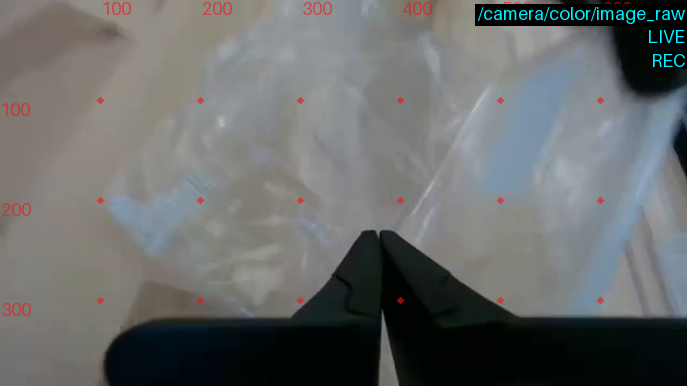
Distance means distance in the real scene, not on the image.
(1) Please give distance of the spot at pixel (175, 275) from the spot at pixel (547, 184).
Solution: 27.9 cm.
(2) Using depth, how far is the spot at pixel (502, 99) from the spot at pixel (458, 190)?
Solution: 12.8 cm.
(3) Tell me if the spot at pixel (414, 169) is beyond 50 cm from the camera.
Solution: No.
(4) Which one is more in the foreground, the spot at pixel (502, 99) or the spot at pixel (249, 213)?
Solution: The spot at pixel (249, 213).
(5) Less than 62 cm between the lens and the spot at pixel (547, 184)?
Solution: Yes.
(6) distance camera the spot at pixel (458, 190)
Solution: 22.9 cm.
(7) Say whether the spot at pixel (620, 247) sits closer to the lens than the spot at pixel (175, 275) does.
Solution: No.
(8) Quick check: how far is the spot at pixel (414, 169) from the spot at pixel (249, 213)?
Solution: 10.8 cm.
